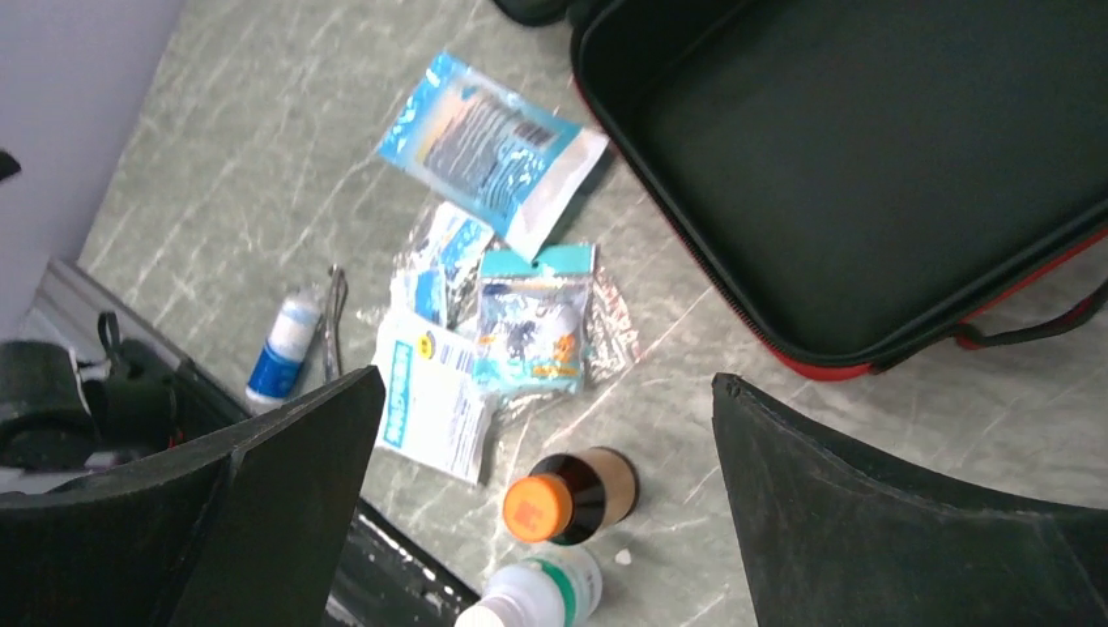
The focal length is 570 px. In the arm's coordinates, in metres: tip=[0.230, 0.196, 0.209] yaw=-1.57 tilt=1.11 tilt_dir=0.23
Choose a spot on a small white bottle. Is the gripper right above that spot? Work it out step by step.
Small white bottle: at (540, 591)
Where the gripper would land: (702, 403)
Gap right in the image ≈ -0.071 m
Gap up in the image ≈ -0.092 m
Image right, in the arm's axes = (cos(yaw), sin(yaw)) = (cos(-1.57), sin(-1.57)) = (0.001, -1.000)
Image up, in the arm's axes = (-sin(yaw), cos(yaw)) = (1.000, 0.001)
Move = gap right · image right + gap up · image up = -0.071 · (0.001, -1.000) + (-0.092) · (1.000, 0.001) = (-0.092, 0.071) m
Goal = tip + move = (0.230, 0.196) + (-0.092, 0.071) = (0.138, 0.267) m
Length of the move = √((-0.092)² + 0.071²) = 0.116 m
Lined up (within 0.02 m)? 0.116 ≥ 0.02, so no
